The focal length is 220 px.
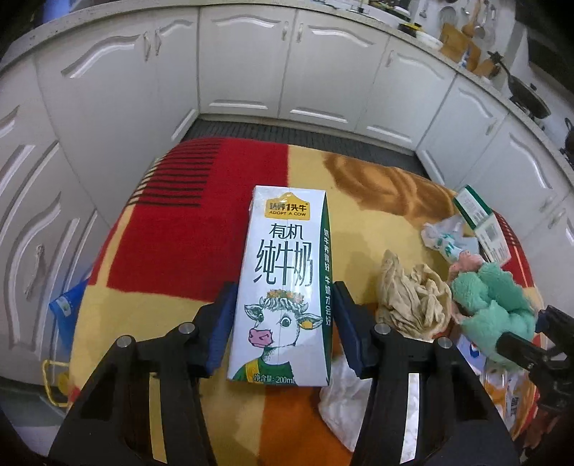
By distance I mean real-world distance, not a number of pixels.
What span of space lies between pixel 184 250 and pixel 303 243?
85 millimetres

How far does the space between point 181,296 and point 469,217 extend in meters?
0.242

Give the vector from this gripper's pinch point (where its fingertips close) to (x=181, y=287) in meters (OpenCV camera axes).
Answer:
(-0.067, 0.000, 0.000)

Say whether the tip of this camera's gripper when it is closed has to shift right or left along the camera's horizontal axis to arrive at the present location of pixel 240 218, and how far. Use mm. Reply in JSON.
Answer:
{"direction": "left", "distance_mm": 33}

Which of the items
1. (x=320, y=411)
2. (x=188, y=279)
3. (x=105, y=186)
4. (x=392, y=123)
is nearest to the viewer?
(x=320, y=411)

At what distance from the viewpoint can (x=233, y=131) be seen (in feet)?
3.546

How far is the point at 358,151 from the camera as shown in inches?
45.45

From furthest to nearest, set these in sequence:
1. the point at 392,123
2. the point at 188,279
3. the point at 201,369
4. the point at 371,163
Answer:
1. the point at 392,123
2. the point at 371,163
3. the point at 188,279
4. the point at 201,369

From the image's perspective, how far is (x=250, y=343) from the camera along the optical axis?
0.090 m

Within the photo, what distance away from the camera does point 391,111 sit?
100.9 centimetres

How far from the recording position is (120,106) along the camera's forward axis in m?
0.396

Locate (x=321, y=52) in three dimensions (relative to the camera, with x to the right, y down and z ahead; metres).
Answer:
(0.181, -0.865, 0.776)

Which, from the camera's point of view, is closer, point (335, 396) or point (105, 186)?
point (335, 396)

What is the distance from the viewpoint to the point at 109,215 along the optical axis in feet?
1.524

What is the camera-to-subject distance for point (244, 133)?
1082 mm

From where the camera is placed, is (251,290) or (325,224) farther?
(325,224)

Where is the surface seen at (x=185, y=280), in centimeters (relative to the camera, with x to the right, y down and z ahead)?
(-6.5, 3.1, 13.4)

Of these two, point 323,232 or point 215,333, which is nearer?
point 215,333

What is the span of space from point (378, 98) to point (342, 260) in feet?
3.920

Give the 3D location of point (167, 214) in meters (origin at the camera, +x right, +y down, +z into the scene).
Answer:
(-0.092, -0.016, 0.158)

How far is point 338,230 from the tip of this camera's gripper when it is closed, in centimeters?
7.3

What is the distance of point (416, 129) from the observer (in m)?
1.074

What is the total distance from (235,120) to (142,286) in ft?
4.050

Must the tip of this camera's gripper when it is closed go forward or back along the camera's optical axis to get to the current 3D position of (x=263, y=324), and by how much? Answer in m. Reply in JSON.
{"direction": "back", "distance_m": 0.035}

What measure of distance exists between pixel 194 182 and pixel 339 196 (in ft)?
0.429

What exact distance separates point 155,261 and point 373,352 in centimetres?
14.3

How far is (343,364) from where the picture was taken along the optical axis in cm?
10.2
